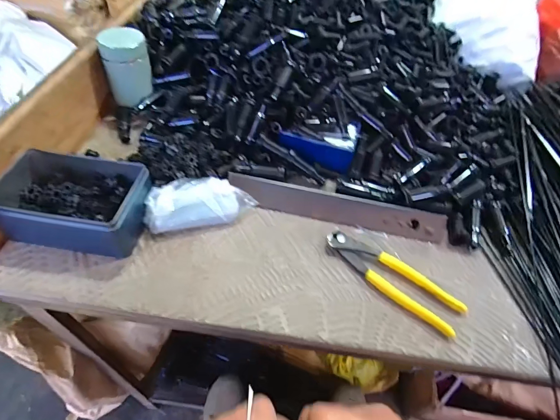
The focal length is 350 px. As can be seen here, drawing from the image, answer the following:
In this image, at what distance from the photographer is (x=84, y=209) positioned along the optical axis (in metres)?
0.395

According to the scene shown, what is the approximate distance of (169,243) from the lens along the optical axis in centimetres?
41.5

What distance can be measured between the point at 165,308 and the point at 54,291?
0.120 meters

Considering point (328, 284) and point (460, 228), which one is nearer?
point (328, 284)

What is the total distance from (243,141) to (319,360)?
80.1cm

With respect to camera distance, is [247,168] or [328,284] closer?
[328,284]

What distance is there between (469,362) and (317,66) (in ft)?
1.426

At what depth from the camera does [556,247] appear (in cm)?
42.7

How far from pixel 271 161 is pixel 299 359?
2.441 feet

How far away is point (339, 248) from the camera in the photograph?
41.8 centimetres

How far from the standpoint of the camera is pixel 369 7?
56.3 centimetres

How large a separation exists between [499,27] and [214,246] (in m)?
0.675

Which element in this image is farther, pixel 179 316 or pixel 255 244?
pixel 255 244

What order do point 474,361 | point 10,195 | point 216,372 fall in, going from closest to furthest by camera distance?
1. point 474,361
2. point 10,195
3. point 216,372

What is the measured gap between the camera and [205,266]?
399 millimetres

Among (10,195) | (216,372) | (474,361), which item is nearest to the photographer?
(474,361)

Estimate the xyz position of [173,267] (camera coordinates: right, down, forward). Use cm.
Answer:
(-12.2, 6.6, 39.5)

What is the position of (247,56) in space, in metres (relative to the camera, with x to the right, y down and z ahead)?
(-0.051, -0.235, 0.529)

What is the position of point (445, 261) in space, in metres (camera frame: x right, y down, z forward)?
(0.206, 0.064, 0.429)

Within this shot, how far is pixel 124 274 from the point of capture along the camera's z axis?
15.19 inches

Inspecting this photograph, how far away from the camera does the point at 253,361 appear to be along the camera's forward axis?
101.6cm

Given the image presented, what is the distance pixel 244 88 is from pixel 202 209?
0.220 meters

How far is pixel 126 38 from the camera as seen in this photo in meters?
0.502
